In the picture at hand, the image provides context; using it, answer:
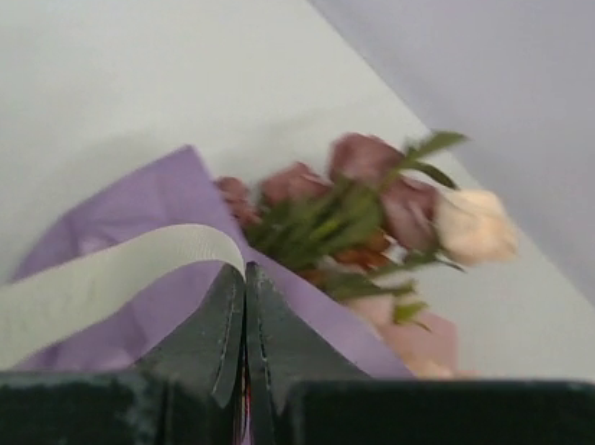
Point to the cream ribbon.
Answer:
(69, 288)

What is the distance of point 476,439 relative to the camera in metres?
0.03

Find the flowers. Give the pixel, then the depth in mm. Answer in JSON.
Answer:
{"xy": [358, 202], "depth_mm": 346}

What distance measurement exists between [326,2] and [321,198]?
15.10 inches

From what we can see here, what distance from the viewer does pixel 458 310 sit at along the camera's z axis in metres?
0.47

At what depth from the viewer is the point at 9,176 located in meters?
0.35

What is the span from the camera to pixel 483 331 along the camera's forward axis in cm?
46.7

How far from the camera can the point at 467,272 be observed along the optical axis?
0.50 m

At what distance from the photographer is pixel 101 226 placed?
276 mm

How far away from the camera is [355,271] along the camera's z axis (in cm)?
34.2

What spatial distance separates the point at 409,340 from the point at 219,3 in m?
0.38

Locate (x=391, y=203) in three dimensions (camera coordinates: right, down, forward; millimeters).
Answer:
(56, -11, 345)

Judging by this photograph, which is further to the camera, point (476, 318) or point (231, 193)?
point (476, 318)

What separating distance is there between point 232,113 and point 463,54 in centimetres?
24.6

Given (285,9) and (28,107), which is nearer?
(28,107)

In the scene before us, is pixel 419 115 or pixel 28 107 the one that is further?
pixel 419 115

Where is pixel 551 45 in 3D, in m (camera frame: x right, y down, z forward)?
(0.223, -0.156, 0.511)

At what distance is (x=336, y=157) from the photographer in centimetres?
37.5

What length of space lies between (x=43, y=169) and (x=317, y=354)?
0.34m
